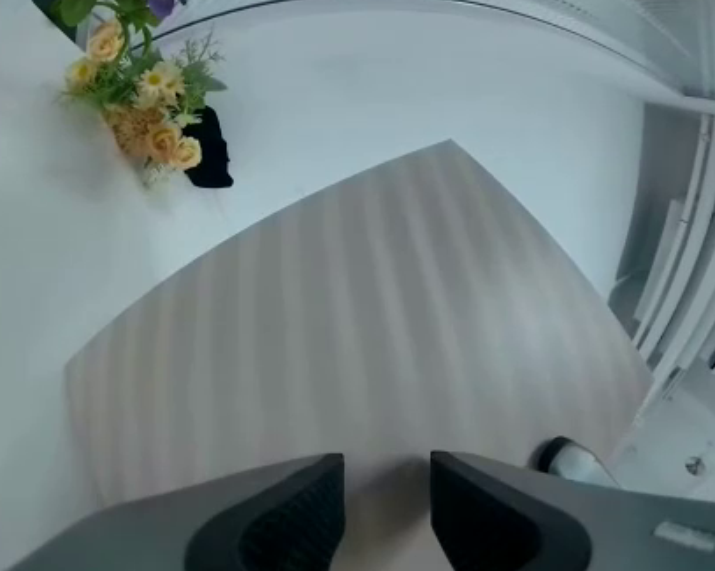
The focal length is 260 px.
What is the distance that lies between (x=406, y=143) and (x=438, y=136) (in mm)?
97

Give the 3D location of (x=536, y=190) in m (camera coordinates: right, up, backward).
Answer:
(0.638, 0.368, -0.821)

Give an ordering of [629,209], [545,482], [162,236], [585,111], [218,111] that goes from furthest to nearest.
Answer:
[629,209]
[585,111]
[218,111]
[162,236]
[545,482]

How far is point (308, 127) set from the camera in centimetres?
60.0

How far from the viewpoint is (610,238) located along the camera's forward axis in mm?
1061

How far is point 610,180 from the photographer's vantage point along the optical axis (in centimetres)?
89.4

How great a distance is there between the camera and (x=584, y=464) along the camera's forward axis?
7.4cm

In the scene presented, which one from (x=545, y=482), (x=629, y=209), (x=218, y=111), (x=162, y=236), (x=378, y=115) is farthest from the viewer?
(x=629, y=209)

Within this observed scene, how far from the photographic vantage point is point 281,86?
54.0 centimetres

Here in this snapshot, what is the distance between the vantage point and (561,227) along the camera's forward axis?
36.52 inches

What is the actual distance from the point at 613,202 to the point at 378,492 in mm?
1624

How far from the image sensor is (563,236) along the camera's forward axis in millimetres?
953

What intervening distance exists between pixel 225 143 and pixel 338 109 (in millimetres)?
267

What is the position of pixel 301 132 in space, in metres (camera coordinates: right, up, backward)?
(-0.139, 0.365, -0.602)

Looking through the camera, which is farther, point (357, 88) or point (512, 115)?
point (512, 115)

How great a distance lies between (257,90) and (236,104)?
5.6 cm

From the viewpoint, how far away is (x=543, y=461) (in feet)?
0.275

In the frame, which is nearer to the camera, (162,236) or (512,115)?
(162,236)

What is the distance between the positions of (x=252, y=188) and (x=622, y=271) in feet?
6.767

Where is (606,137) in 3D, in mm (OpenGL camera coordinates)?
(1040, 694, -789)

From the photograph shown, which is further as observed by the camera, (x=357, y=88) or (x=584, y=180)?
(x=584, y=180)

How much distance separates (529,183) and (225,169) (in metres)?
0.923

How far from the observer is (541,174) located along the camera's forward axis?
79.9 centimetres
